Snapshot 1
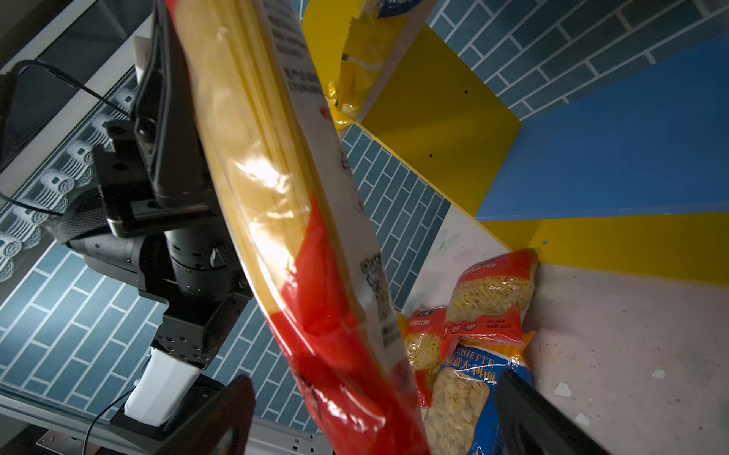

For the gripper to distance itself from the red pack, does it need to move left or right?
left
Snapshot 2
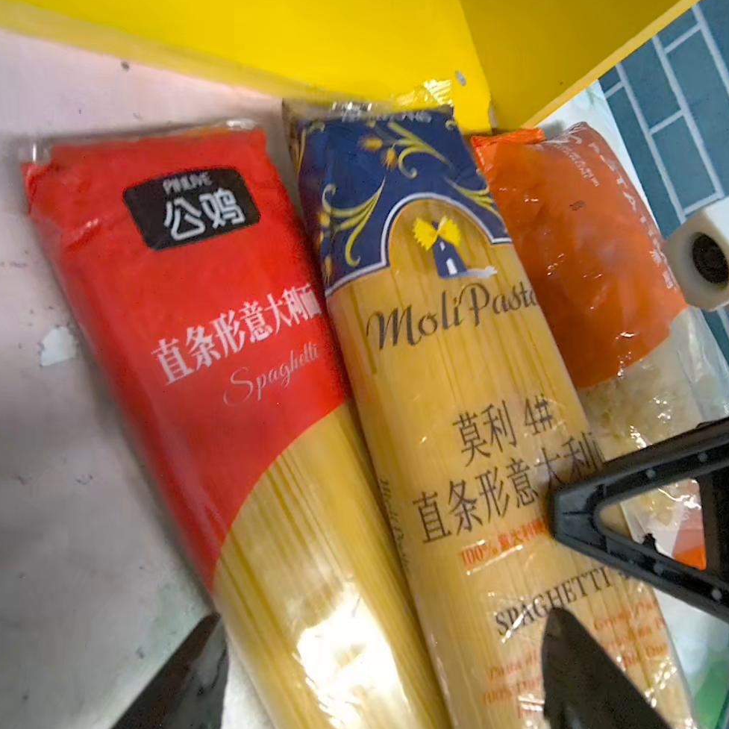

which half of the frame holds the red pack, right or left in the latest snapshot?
left
